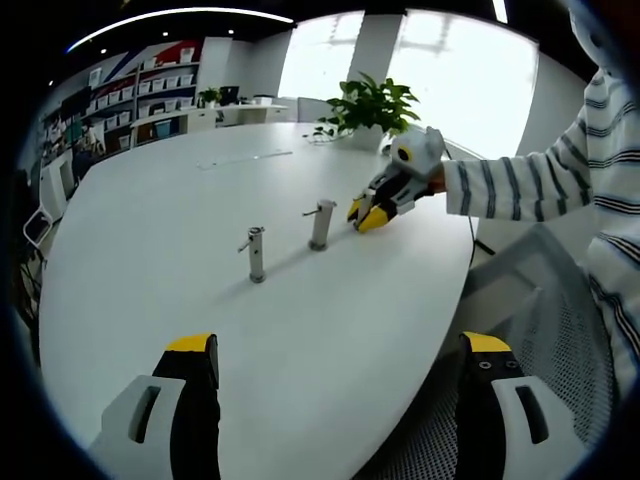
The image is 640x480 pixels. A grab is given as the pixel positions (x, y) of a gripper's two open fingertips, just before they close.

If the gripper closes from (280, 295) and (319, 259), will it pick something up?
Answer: No

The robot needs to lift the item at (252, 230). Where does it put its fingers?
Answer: [[236, 243], [272, 273]]

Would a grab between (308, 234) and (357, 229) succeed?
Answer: No

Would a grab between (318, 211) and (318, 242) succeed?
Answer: Yes

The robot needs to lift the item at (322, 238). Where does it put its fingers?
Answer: [[291, 222], [342, 226]]

